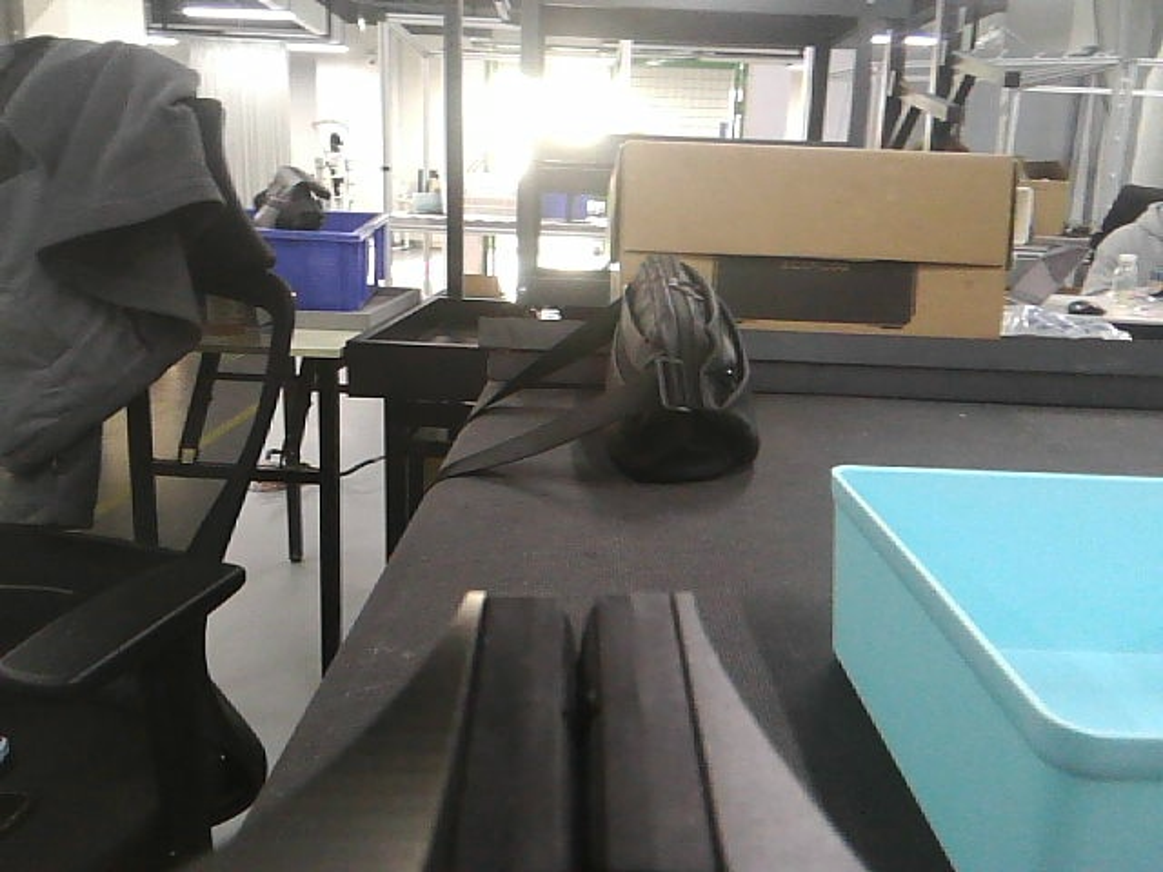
Question: Horizontal position check: is the black bag at 673,409 right or left of the blue bin at 1000,594 in the image?
Answer: Left.

Question: If we moved the cardboard box at 845,240 instead of the camera, which way sideways would it need to go to be horizontally centred in the photo?
Answer: Left.

Question: Answer farther or closer: relative to the camera, which way must the cardboard box at 845,240 move to reach the blue bin at 1000,594?
Answer: Closer.

Question: does moving the cardboard box at 845,240 to the black bag at 673,409 mean bringing it closer to the camera or farther from the camera?
Answer: Closer.

Question: For reaching the blue bin at 1000,594, does the black bag at 673,409 go up or down in the picture?
Answer: Down.

